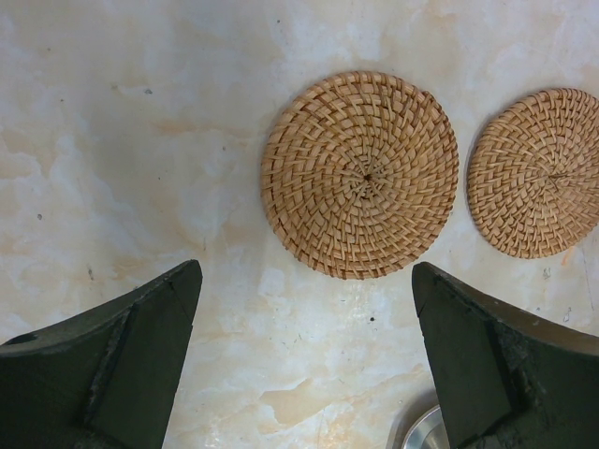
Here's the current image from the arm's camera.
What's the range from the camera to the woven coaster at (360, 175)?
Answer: About 18.7 centimeters.
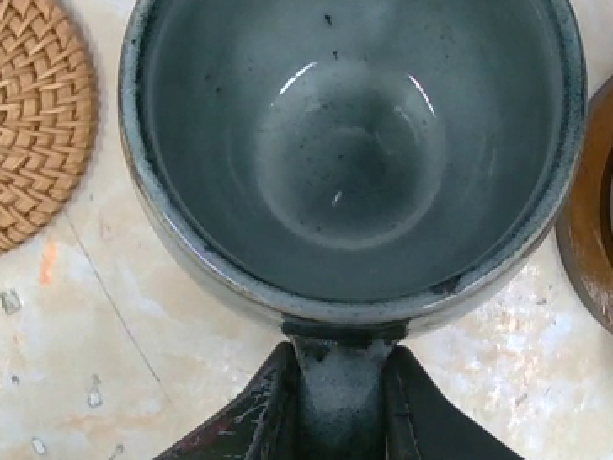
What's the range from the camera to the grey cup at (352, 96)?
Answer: About 14.5 centimeters.
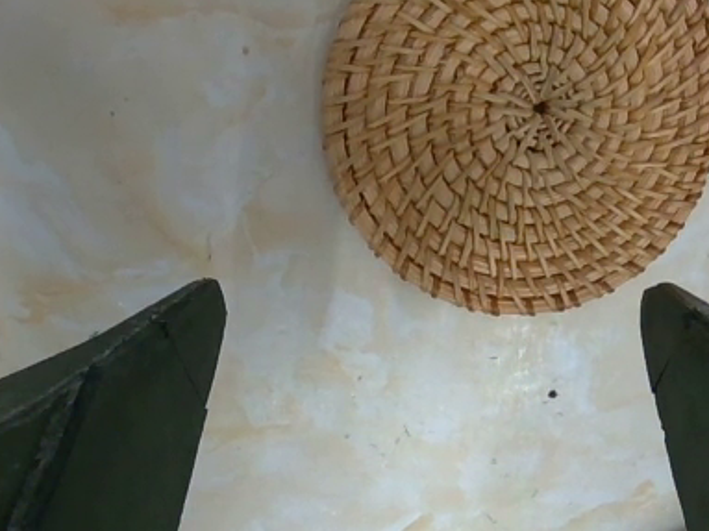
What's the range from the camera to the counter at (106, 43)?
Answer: About 16.6 centimeters.
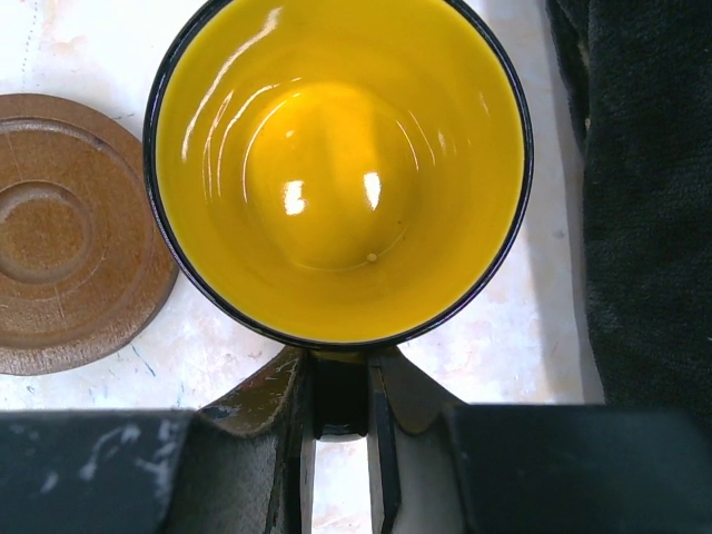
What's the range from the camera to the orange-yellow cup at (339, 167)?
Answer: About 13.6 centimeters.
